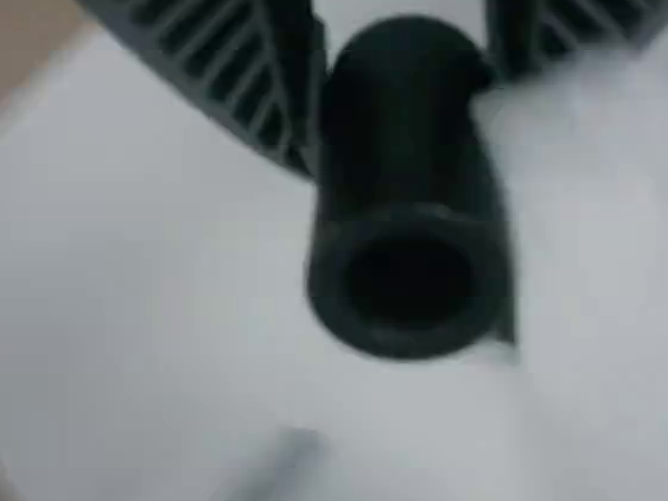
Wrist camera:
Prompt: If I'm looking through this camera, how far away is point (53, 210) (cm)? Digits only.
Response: 23.0

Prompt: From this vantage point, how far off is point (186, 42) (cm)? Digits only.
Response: 6.9

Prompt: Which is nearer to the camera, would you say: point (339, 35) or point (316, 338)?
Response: point (339, 35)

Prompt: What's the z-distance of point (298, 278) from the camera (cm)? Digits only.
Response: 24.5

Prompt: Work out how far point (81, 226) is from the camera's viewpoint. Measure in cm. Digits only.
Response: 23.2

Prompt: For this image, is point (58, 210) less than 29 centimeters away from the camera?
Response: Yes.

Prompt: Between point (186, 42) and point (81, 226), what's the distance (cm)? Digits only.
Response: 18.5

